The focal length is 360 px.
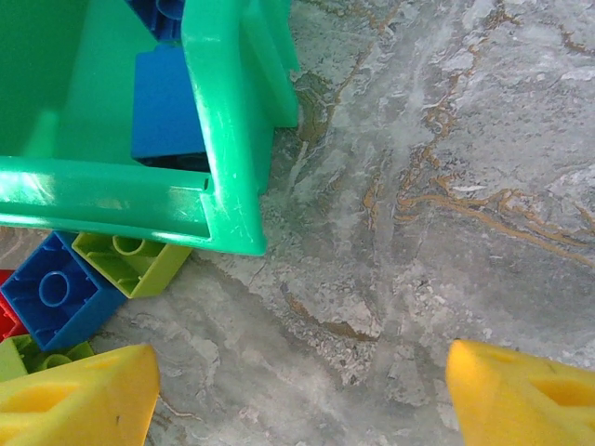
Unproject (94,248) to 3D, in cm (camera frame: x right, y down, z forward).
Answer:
(-7.6, 0.9, 13.4)

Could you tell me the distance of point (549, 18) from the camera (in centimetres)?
13.4

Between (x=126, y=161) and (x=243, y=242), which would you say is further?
(x=126, y=161)

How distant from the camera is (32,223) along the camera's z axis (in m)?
0.125

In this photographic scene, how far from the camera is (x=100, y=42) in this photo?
16.6 centimetres

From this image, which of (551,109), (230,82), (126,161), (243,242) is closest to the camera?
(230,82)

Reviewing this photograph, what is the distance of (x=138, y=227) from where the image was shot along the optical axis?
11.7 cm

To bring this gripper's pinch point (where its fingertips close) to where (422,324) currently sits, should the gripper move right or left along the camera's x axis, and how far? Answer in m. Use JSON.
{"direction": "right", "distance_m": 0.043}

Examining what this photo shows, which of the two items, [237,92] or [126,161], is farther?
[126,161]

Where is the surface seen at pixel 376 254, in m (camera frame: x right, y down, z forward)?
(0.029, 0.011, 0.134)

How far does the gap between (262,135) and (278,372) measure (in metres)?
0.087

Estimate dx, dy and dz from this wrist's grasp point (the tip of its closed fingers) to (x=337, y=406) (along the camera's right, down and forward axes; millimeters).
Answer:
(13, 30, 36)

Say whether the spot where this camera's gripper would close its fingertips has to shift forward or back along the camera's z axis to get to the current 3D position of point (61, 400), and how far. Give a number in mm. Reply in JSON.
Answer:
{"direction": "back", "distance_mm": 29}

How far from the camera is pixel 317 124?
146 mm

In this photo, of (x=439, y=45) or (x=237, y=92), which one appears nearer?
(x=237, y=92)

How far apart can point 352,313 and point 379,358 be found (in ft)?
0.059

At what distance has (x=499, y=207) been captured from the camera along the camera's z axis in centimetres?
12.8

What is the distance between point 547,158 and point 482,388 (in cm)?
9.1

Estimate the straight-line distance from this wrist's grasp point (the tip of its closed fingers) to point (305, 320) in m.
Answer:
0.042

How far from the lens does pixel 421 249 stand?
0.431ft

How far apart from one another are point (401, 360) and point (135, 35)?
0.178 m

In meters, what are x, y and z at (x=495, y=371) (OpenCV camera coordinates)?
(0.040, 0.030, 0.073)

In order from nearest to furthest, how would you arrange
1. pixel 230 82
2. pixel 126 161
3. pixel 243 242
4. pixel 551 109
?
1. pixel 230 82
2. pixel 243 242
3. pixel 551 109
4. pixel 126 161

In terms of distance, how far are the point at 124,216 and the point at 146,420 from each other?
61mm

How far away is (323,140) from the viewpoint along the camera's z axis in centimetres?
14.4

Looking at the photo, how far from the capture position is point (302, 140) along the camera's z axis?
0.479ft

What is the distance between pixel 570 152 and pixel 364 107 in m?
0.074
